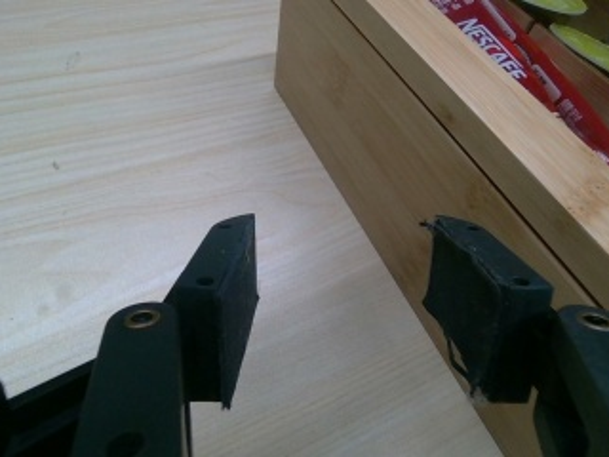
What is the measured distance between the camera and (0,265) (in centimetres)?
16.3

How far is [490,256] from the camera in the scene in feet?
0.269

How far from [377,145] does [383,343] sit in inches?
3.10

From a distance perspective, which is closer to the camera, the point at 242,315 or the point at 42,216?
the point at 242,315

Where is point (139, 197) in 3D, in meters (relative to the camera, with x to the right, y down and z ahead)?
(-0.075, -0.014, 0.189)

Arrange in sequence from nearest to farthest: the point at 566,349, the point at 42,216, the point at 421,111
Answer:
the point at 566,349 < the point at 421,111 < the point at 42,216

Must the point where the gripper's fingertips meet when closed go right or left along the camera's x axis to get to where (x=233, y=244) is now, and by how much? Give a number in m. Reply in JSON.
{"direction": "left", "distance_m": 0.027}

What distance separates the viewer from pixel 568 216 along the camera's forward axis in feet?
0.316

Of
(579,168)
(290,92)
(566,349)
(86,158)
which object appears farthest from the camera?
(290,92)

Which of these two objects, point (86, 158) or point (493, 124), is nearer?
point (493, 124)

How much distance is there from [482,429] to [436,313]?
83 millimetres

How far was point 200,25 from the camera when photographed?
27.2 cm

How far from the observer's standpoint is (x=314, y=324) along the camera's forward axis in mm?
165

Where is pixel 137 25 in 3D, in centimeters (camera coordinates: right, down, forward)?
(-10.7, -13.0, 26.3)

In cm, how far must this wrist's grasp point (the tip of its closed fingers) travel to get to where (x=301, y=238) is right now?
7.6

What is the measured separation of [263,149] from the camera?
21.5 centimetres

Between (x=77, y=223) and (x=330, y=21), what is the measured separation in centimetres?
13.7

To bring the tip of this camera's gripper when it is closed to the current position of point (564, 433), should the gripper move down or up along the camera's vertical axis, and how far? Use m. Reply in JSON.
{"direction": "down", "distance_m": 0.026}

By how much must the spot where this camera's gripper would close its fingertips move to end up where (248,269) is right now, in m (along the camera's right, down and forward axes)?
(-0.024, 0.002, -0.024)

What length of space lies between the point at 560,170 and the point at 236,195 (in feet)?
0.442

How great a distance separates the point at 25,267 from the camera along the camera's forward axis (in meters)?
0.164

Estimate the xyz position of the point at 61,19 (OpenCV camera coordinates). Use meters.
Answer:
(-0.152, -0.131, 0.257)

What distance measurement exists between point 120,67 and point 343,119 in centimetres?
14.3

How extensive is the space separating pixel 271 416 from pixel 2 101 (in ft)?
0.677

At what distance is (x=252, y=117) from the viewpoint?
22.8 cm

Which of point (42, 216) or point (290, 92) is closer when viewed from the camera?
point (42, 216)

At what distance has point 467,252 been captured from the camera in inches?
3.28
